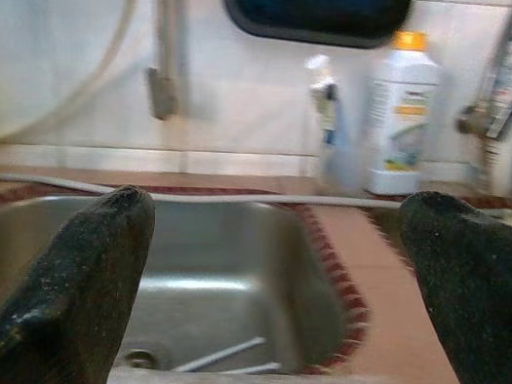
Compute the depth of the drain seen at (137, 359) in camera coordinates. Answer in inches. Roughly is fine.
approximately 18 inches
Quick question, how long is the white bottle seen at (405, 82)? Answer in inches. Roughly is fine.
approximately 9 inches
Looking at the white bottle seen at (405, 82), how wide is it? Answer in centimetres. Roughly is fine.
approximately 8 centimetres
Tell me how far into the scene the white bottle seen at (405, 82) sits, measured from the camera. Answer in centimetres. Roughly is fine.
approximately 52 centimetres
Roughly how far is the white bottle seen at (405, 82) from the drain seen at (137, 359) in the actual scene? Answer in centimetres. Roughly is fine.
approximately 49 centimetres
